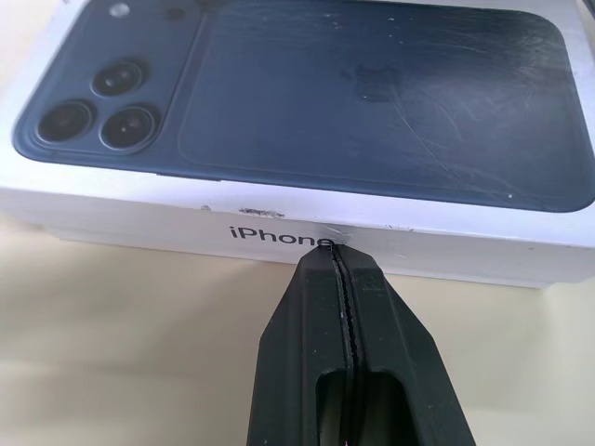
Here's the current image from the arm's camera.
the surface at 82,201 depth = 0.094 meters
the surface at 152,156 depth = 0.095 meters
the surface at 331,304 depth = 0.069 meters
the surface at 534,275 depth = 0.102 meters
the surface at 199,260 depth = 0.119 meters
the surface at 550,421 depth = 0.098 meters
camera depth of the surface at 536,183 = 0.089 meters
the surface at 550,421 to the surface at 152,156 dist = 0.128 meters
